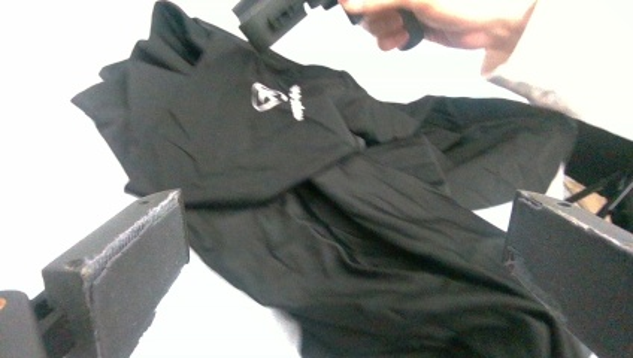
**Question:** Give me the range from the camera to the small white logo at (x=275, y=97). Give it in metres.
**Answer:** approx. 0.211 m

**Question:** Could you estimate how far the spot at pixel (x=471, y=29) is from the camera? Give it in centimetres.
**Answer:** approx. 22.7 cm

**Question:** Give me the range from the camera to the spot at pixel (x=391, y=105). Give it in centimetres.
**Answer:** approx. 29.5 cm

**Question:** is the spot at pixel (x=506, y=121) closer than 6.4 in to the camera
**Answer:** no

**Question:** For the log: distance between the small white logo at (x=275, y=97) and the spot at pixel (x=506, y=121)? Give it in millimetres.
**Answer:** approx. 205 mm

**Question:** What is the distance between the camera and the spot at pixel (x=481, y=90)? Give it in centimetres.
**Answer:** approx. 38.2 cm

